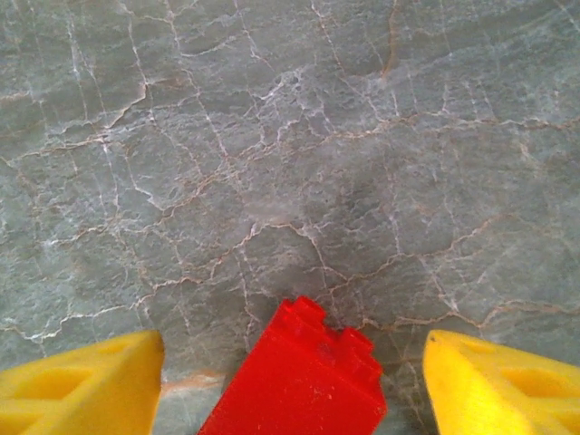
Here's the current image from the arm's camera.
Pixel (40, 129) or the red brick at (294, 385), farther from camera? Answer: The more distant is pixel (40, 129).
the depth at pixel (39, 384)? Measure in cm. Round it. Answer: Roughly 7 centimeters from the viewpoint.
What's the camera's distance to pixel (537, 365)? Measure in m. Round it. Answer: Pixel (537, 365) sits about 0.07 meters away.
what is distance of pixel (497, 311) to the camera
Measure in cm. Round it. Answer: It's 10 centimeters away.
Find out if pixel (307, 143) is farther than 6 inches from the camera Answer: no
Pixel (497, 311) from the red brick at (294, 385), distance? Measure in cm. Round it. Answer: About 7 centimeters apart.
